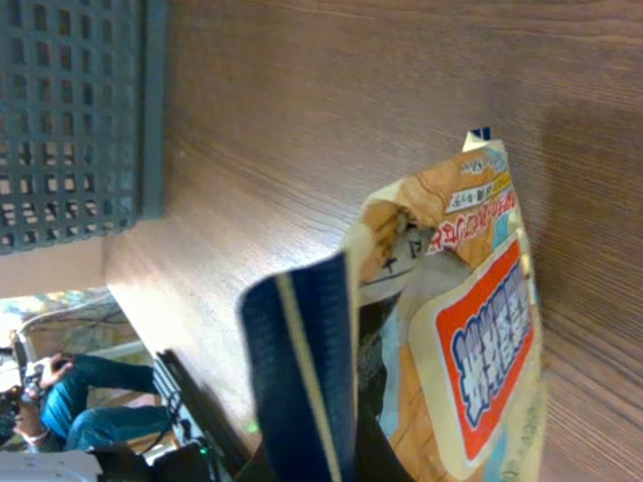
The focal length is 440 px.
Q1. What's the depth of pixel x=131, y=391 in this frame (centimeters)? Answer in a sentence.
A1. Pixel x=131, y=391 lies at roughly 203.1 cm from the camera.

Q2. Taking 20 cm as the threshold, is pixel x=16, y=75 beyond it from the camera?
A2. Yes

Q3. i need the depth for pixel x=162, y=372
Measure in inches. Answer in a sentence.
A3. Pixel x=162, y=372 is at a depth of 26.1 in.

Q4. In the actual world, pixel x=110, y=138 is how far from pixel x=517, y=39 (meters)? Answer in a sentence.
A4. Taking depth into account, pixel x=110, y=138 and pixel x=517, y=39 are 0.500 m apart.

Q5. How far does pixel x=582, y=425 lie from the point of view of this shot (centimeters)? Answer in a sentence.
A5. The z-distance from the camera to pixel x=582, y=425 is 22.9 cm.

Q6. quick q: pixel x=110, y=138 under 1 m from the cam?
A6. Yes

